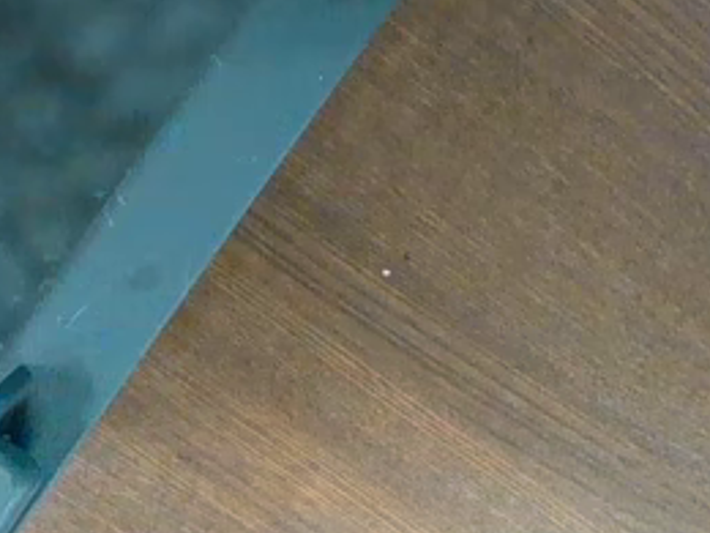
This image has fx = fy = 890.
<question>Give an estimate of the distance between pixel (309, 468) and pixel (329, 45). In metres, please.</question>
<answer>About 0.301 metres.</answer>
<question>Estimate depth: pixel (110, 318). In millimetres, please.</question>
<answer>About 134 millimetres.</answer>
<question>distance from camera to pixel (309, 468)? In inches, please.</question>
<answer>About 16.1 inches.</answer>
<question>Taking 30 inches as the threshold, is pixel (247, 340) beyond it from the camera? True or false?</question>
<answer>False.</answer>
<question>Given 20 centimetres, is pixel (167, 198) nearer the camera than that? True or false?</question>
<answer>True.</answer>
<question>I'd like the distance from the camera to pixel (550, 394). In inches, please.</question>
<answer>About 16.3 inches.</answer>
